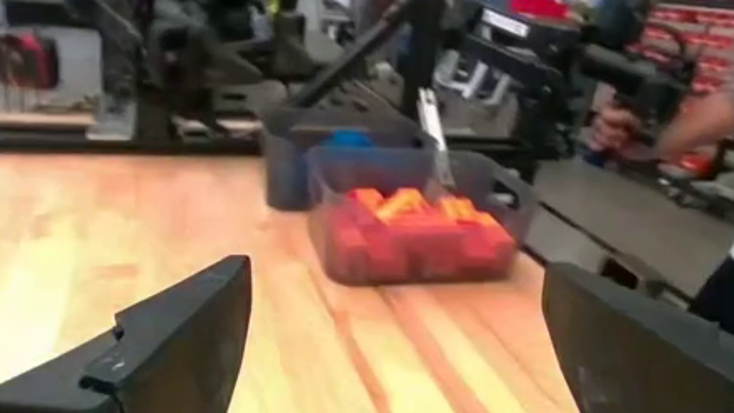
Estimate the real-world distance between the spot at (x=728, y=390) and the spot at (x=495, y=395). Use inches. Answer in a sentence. I get 11.8 in.
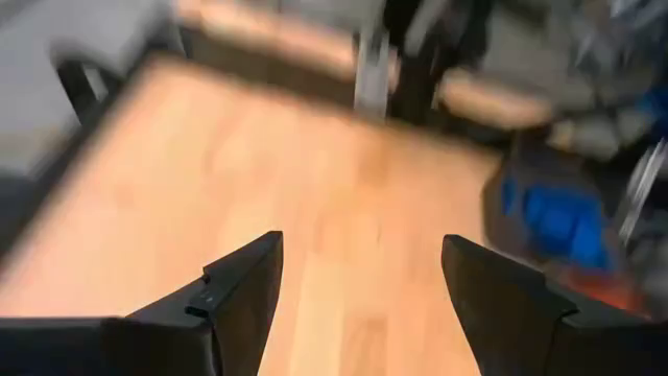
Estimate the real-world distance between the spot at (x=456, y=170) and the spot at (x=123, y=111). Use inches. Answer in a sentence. I get 17.6 in.
